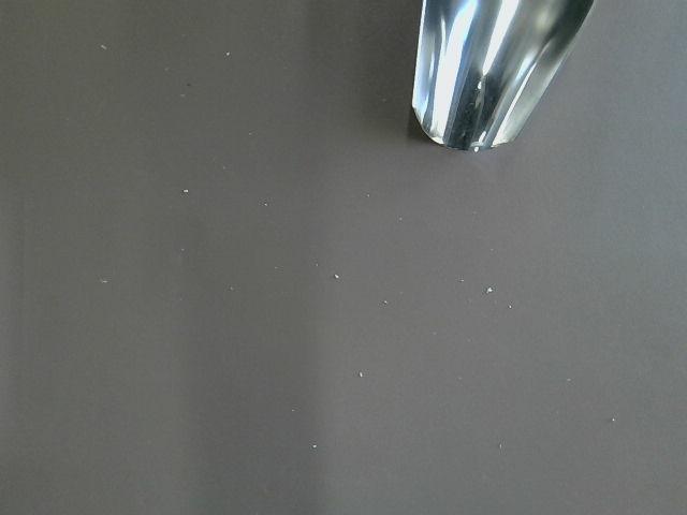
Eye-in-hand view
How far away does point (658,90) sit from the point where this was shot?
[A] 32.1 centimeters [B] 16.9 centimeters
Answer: [A]
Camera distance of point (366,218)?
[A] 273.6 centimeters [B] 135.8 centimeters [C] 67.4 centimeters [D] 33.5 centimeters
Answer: [D]
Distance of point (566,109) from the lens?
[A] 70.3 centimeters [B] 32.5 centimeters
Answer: [B]
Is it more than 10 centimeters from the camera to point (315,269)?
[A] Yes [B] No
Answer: [A]
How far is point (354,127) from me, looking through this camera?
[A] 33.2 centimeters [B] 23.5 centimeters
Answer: [A]
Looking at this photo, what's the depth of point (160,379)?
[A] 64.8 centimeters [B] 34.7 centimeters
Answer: [B]
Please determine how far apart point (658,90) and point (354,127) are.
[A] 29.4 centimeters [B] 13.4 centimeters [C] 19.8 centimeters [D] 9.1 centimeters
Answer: [C]
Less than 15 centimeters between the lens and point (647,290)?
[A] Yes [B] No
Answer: [B]
